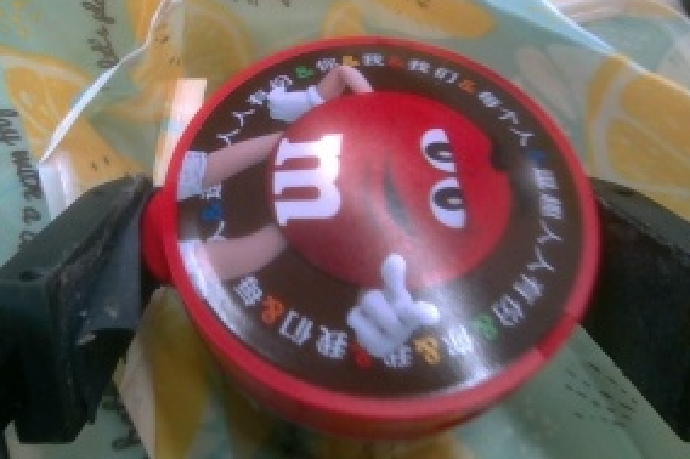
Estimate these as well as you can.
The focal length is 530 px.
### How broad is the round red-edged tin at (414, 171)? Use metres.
Just about 0.053 metres.

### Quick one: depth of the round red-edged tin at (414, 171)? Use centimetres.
About 6.7 centimetres from the camera.

